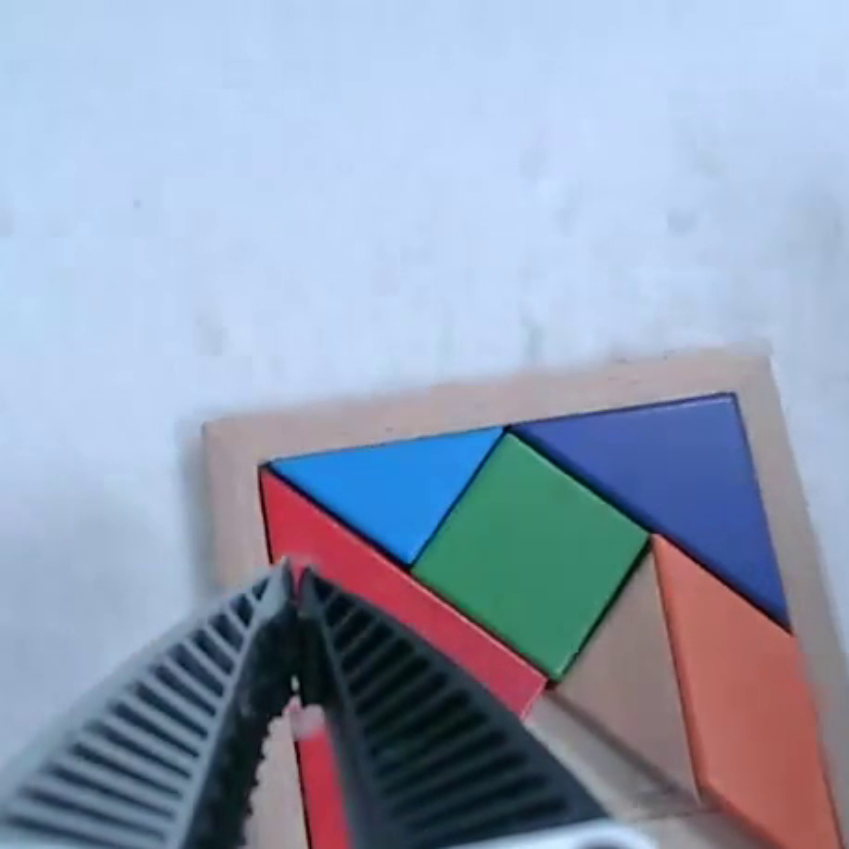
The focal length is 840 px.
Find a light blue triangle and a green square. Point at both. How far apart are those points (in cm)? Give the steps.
Light blue triangle: at (392, 490), depth ≈ 16.1 cm
Green square: at (532, 555), depth ≈ 16.0 cm
Gap across the image ≈ 3.0 cm
Depth gap = 16.1 − 16.0 = 0.1 cm
Straight-line distance = √(gap across the image² + depth gap²) = √(3.0² + 0.1²) = 3.0 cm
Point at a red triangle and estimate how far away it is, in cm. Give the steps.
Pixel: (301, 532)
Edges: (266, 511), (529, 704)
Size in the image = √((529 − 266)² + (704 − 511)²) = 326 px
Real size ≈ 6.1 cm
Depth = focal length × real size ÷ size in the image = 840 × 6.1 ÷ 326 = 15.7 cm
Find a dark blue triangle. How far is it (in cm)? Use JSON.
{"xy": [668, 462], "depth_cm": 16.6}
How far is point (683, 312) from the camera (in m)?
0.181
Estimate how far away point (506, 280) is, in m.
0.180
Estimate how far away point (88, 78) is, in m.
0.184
